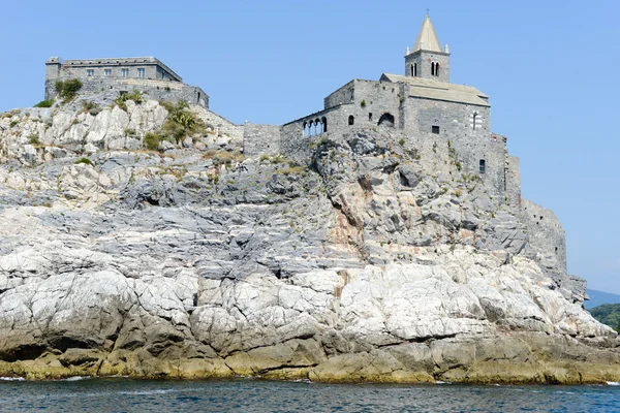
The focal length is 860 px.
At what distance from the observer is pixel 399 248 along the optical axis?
59406 mm

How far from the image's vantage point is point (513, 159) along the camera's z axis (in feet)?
230

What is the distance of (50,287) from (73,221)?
25.6ft

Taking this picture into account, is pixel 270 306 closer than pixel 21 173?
Yes

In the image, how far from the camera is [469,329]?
2105 inches

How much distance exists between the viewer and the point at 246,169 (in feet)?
218

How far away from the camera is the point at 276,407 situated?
42.0 metres

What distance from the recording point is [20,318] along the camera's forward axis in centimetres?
5184

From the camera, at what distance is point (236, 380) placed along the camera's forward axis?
50094 millimetres

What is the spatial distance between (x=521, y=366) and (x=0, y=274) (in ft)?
108

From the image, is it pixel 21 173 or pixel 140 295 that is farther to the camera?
pixel 21 173

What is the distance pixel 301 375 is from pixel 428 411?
1105cm

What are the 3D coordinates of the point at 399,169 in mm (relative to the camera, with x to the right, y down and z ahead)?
(6486, -2662, 62406)

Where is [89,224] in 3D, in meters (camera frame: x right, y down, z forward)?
(-15.47, 1.27, 60.31)

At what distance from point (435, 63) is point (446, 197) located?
1711 centimetres

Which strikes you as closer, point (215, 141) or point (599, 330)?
point (599, 330)

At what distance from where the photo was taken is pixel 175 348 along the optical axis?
2047 inches

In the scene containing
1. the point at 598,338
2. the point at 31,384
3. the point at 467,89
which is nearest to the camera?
the point at 31,384

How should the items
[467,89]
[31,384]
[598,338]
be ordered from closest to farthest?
1. [31,384]
2. [598,338]
3. [467,89]

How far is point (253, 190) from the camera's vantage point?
2527 inches

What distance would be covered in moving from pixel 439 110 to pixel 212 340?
27000 millimetres

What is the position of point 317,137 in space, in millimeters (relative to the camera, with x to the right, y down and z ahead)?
(600, -5318, 66562)

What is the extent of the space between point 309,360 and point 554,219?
29723 mm
